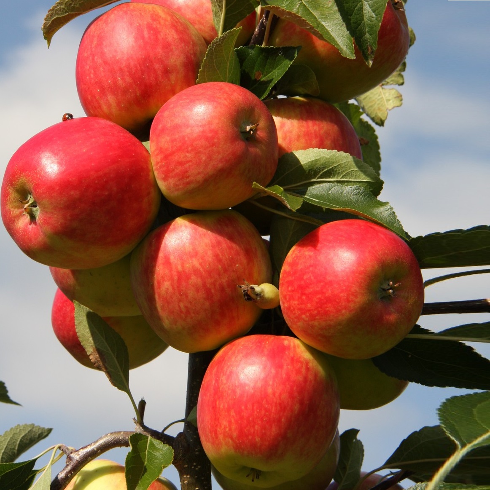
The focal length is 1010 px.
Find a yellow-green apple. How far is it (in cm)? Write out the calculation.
Pixel: (267, 409)
Edge pixels: (250, 484), (284, 336)
Size in the image = sqrt((284 - 250)^2 + (484 - 336)^2) = 152 px
Real size ≈ 7.3 cm
Depth = focal length * real size / size in the image = 1010 * 7.3 / 152 = 48.5 cm
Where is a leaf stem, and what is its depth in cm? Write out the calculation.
Pixel: (288, 215)
Edge pixels: (249, 201), (322, 224)
Size in the image = sqrt((322 - 249)^2 + (224 - 201)^2) = 77 px
Real size ≈ 3.9 cm
Depth = focal length * real size / size in the image = 1010 * 3.9 / 77 = 51.2 cm
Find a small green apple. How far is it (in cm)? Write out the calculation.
Pixel: (100, 288)
Edge pixels: (51, 275), (135, 298)
Size in the image = sqrt((135 - 51)^2 + (298 - 275)^2) = 87 px
Real size ≈ 4.7 cm
Depth = focal length * real size / size in the image = 1010 * 4.7 / 87 = 54.6 cm
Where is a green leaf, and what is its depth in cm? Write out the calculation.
Pixel: (324, 171)
Edge pixels: (277, 168), (378, 177)
Size in the image = sqrt((378 - 277)^2 + (177 - 168)^2) = 101 px
Real size ≈ 5.2 cm
Depth = focal length * real size / size in the image = 1010 * 5.2 / 101 = 52.0 cm
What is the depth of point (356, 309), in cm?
46.8
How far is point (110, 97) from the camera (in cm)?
52.9
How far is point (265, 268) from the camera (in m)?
0.517
